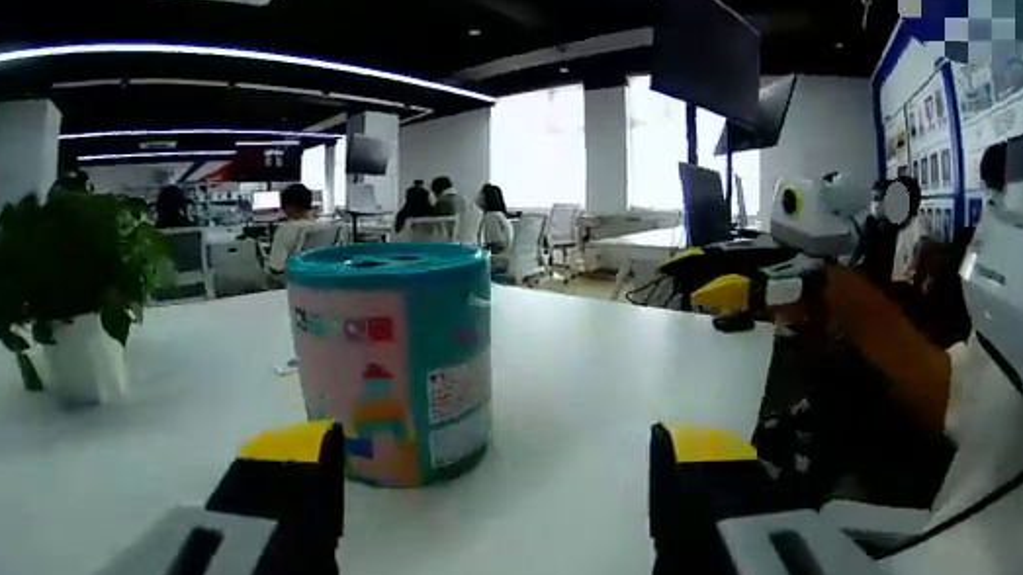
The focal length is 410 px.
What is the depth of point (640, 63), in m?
4.489
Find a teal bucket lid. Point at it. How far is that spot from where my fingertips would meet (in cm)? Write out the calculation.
Where the fingertips would meet: pixel (478, 407), depth ≈ 12.4 cm
Teal bucket lid: pixel (331, 272), depth ≈ 29.9 cm
Forward = object depth - fingertip depth = 29.9 - 12.4 = 17.5 cm
Right of the fingertips ≈ -11.6 cm
Down from the fingertips ≈ -3.2 cm
Total distance = √(forward² + right² + down²) = √(17.5² + (-11.6)² + (-3.2)²) = 21.2 cm
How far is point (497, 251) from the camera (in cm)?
329.6
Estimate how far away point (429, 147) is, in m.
6.539
